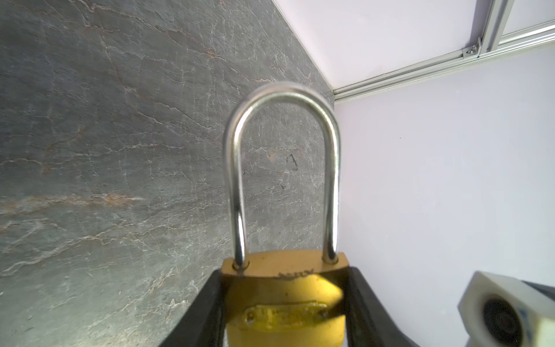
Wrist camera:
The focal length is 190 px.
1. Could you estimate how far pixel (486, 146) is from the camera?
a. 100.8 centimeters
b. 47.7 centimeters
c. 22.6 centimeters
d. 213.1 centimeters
b
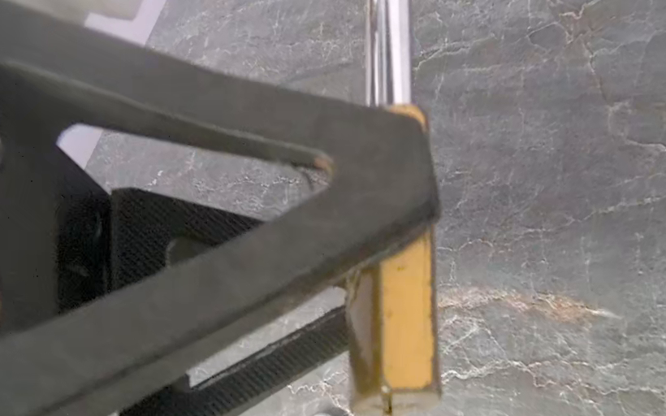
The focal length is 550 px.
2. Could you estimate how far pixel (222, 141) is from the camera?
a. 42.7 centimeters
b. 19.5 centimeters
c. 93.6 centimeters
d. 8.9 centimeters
d
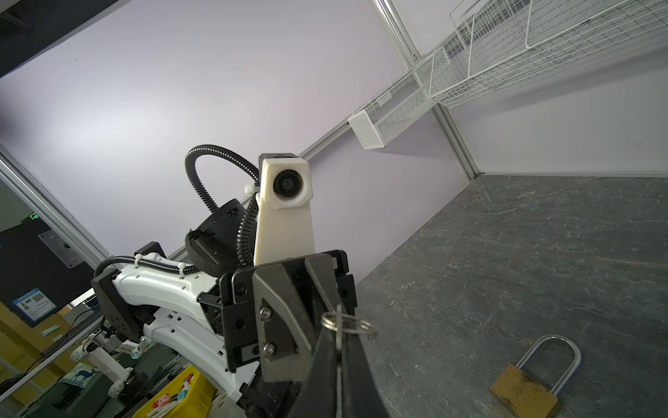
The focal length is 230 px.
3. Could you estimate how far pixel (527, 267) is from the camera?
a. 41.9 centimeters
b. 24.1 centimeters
a
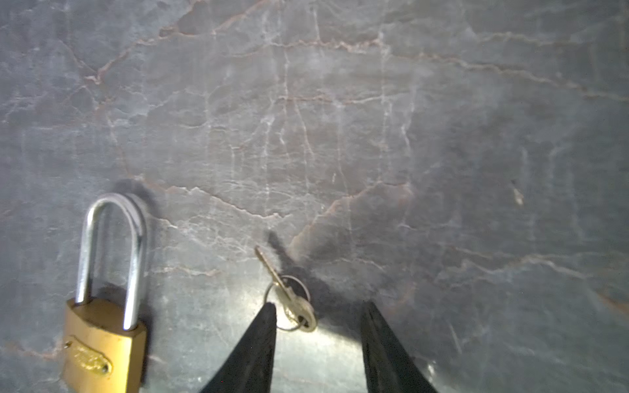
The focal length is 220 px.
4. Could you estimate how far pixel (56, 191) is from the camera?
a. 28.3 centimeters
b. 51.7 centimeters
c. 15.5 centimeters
c
